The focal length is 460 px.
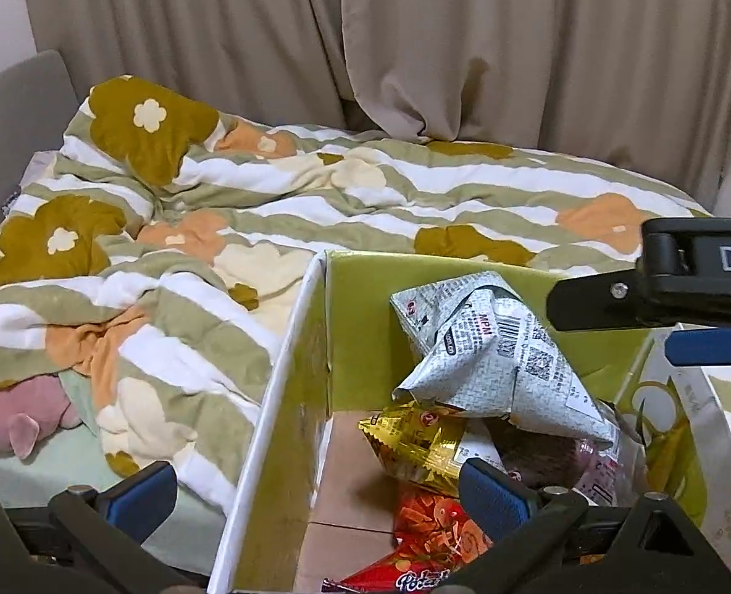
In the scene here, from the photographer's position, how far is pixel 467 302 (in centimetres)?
22.4

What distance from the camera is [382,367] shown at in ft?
1.022

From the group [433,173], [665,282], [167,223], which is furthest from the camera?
[433,173]

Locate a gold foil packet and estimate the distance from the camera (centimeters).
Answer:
[418, 444], 22.0 centimeters

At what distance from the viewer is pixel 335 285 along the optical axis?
0.281 m

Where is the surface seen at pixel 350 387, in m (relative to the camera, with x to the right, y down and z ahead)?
(-0.010, 0.063, 0.318)

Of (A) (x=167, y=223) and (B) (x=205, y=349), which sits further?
(A) (x=167, y=223)

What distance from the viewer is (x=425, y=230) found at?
86.3cm

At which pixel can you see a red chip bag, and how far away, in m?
(425,549), 0.197 m

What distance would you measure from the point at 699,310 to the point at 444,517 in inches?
6.71

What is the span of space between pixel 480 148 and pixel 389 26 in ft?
1.327

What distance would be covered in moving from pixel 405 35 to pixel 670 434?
44.34 inches

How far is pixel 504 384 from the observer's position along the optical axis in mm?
205

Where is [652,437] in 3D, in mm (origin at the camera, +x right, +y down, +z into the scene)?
(200, 87, 259)

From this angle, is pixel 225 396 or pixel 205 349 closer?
pixel 225 396

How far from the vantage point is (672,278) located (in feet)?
0.269

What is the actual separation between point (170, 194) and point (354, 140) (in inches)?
19.81

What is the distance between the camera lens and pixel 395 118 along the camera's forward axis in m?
1.139

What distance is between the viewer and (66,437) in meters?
0.529
